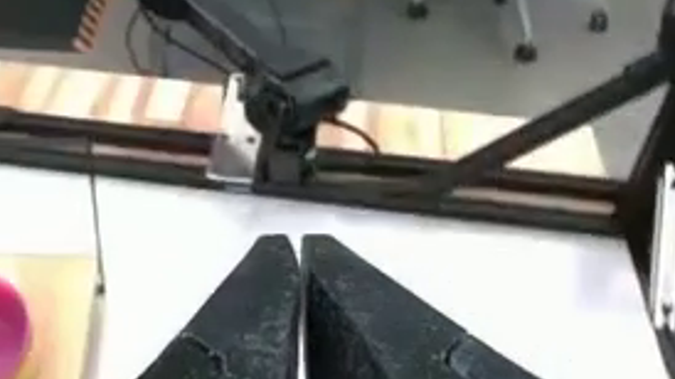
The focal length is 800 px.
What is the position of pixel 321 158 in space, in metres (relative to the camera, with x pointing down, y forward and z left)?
(-0.036, 0.912, 0.021)

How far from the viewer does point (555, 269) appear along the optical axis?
85.5cm

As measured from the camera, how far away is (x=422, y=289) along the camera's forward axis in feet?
2.65

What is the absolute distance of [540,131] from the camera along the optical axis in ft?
2.68

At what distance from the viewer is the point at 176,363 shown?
0.07m

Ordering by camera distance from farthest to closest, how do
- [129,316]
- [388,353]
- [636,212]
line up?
[636,212]
[129,316]
[388,353]

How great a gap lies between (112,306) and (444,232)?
354 mm

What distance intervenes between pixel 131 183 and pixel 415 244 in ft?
1.02

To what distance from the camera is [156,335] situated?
723mm

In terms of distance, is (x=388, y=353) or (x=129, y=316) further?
(x=129, y=316)

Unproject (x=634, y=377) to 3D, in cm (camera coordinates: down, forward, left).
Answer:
(16.7, 76.9, -26.1)

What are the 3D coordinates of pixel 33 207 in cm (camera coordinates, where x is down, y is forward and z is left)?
(2.0, 80.9, 32.1)

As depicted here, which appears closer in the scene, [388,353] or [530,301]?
[388,353]

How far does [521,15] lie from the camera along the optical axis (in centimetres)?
284.7

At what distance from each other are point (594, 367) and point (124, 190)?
0.49m

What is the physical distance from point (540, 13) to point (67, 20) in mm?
1708

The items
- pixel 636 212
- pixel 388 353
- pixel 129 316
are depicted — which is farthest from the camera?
pixel 636 212

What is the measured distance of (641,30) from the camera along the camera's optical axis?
9.877 ft

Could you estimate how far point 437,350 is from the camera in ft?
0.24

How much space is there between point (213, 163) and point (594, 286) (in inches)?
16.12

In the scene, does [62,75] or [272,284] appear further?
[62,75]

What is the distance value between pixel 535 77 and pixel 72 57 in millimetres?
1497

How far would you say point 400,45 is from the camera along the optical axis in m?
2.76
